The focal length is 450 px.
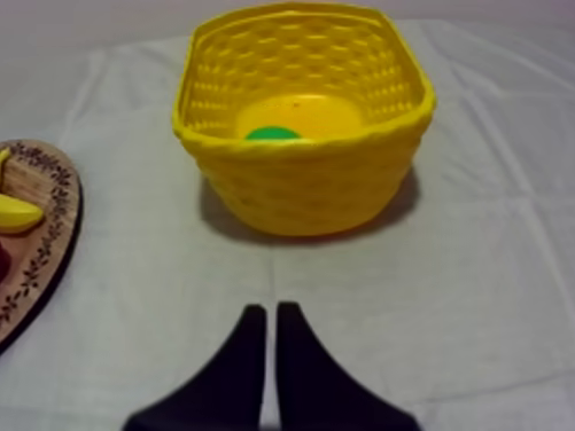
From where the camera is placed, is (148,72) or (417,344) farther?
(148,72)

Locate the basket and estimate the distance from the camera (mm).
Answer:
(303, 183), 276 mm

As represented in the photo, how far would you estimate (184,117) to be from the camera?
292mm

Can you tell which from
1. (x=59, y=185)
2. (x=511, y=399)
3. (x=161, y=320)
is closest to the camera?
(x=511, y=399)

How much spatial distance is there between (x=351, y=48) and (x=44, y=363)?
1.259 feet

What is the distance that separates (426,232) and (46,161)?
0.371 meters

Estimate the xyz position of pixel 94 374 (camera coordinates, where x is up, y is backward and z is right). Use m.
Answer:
(-0.107, -0.268, -0.130)

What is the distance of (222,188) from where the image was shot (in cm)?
30.3

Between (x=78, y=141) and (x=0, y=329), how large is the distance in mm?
235

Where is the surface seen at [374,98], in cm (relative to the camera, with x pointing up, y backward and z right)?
(11.0, -40.2, 8.1)

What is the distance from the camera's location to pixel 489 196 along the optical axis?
354 millimetres

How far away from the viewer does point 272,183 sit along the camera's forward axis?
27.7cm

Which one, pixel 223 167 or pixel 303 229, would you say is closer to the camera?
pixel 223 167

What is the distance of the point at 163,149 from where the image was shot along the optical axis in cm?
42.2

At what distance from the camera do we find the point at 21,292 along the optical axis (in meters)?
0.305

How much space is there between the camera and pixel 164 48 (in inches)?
22.62

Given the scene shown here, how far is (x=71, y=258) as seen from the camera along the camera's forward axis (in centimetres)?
33.6

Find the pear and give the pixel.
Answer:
(273, 134)

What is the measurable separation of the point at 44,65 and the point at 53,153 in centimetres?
27.9
